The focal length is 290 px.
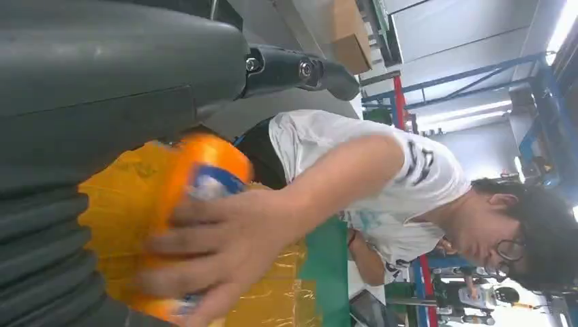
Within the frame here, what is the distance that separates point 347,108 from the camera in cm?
133.3

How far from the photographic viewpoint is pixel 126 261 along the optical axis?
26.5cm

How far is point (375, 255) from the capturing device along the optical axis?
958 millimetres
